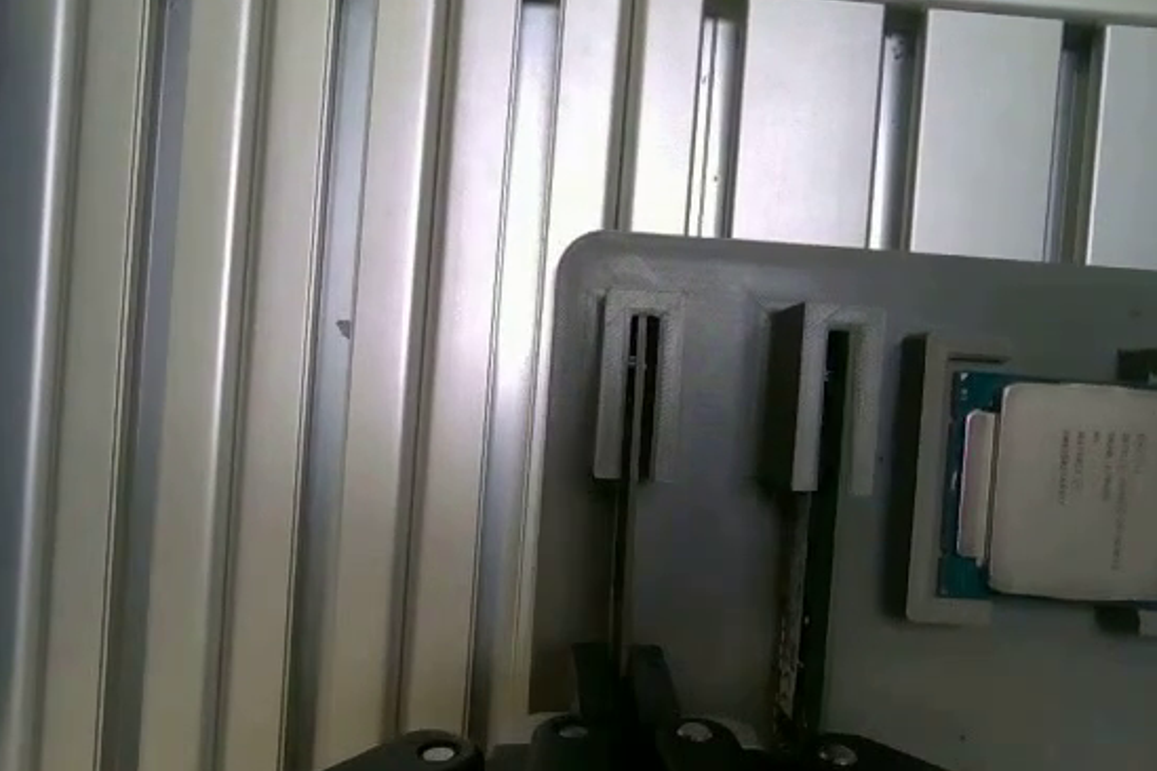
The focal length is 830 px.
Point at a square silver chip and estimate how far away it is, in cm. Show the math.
Pixel: (1090, 458)
Edges: (1079, 598), (1096, 386)
Size in the image = sqrt((1096 - 1079)**2 + (598 - 386)**2) = 213 px
Actual size ~ 4.1 cm
Distance = focal length * actual size / size in the image = 830 * 4.1 / 213 = 16.0 cm
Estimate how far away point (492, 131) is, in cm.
18.1
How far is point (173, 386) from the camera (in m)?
0.180
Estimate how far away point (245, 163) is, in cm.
18.0
